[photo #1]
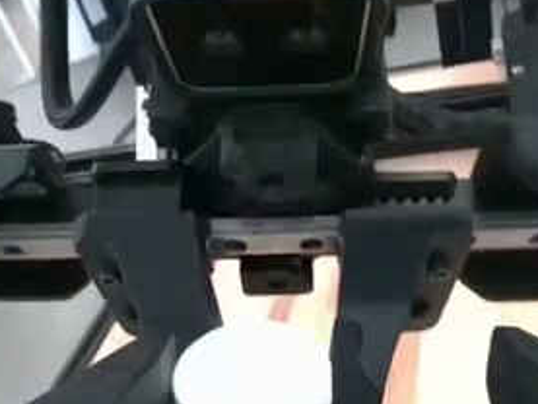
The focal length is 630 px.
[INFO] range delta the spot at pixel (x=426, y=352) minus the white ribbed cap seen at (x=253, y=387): 10.6 in
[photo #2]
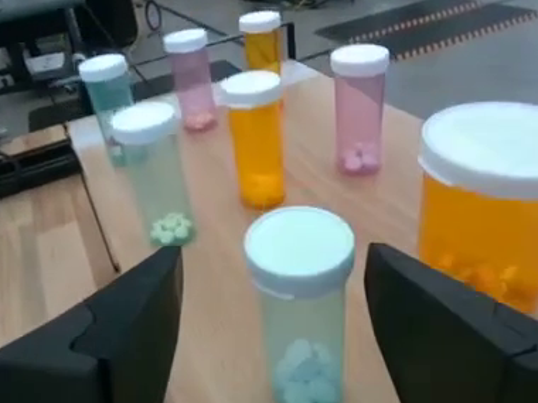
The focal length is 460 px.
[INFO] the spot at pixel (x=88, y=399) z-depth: 2.1 in
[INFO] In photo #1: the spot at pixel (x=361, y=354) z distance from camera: 5.3 in
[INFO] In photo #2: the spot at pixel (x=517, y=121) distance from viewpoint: 5.5 in
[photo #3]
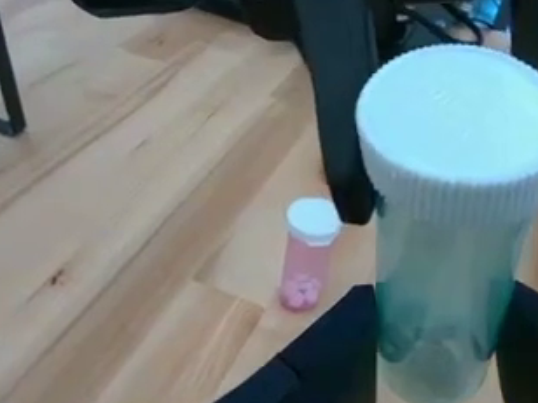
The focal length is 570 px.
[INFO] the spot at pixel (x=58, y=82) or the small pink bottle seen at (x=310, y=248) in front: the small pink bottle seen at (x=310, y=248)
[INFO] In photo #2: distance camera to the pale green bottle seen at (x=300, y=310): 4.2 in
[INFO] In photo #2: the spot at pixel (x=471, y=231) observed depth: 5.4 in
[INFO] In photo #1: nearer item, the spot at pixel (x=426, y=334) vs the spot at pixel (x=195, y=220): the spot at pixel (x=195, y=220)
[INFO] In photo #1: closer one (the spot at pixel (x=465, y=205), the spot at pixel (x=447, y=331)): the spot at pixel (x=465, y=205)
